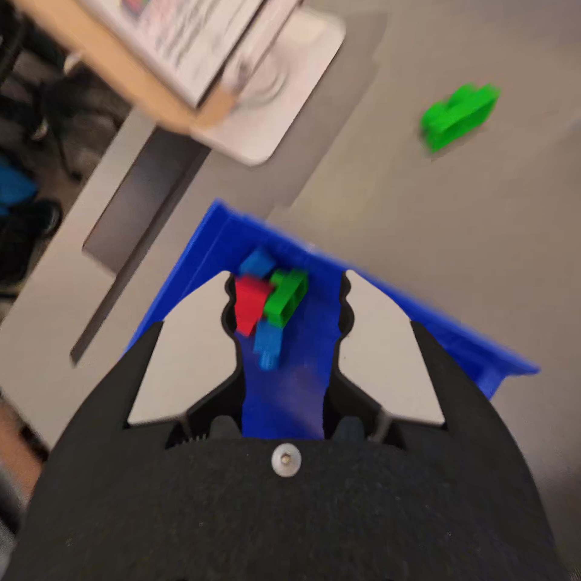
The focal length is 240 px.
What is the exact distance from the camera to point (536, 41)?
0.905 feet

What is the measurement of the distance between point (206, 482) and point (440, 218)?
12.59 inches

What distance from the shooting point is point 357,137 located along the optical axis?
312mm

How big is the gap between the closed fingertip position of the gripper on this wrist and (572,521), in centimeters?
34.6

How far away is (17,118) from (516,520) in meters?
2.240

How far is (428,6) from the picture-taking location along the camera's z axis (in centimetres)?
31.0

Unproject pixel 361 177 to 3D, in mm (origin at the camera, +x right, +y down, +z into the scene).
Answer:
(88, -141, 304)

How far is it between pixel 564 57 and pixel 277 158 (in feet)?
1.095

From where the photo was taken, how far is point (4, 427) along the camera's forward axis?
15.15 inches

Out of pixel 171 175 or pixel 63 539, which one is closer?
pixel 63 539

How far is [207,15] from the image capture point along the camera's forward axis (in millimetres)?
188

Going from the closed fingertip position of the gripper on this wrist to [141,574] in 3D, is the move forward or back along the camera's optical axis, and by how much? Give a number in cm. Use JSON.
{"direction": "back", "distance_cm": 10.7}

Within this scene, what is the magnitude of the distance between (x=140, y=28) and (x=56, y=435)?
509 millimetres

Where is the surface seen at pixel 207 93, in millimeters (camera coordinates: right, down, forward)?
(-71, -168, 209)

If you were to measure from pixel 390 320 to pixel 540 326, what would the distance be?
26.3cm

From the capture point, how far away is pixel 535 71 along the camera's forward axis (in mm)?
272

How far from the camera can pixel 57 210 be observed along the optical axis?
52.85 inches

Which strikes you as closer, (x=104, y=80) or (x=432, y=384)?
(x=432, y=384)

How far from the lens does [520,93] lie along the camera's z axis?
27.3 centimetres

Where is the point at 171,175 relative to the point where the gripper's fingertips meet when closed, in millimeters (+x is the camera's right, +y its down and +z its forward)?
(-181, -165, 229)

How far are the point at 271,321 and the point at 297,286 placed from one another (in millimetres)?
48

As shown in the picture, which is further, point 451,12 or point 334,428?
point 451,12

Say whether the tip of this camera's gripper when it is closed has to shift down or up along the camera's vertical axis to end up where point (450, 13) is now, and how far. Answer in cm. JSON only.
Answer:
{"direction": "up", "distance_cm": 33.4}

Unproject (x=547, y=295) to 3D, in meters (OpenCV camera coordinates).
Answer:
(0.258, 0.005, 0.245)

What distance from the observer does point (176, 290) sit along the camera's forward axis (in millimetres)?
244

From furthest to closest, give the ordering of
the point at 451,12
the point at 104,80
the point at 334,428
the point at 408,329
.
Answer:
the point at 104,80
the point at 451,12
the point at 334,428
the point at 408,329

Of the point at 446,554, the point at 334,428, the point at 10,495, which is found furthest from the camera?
the point at 10,495
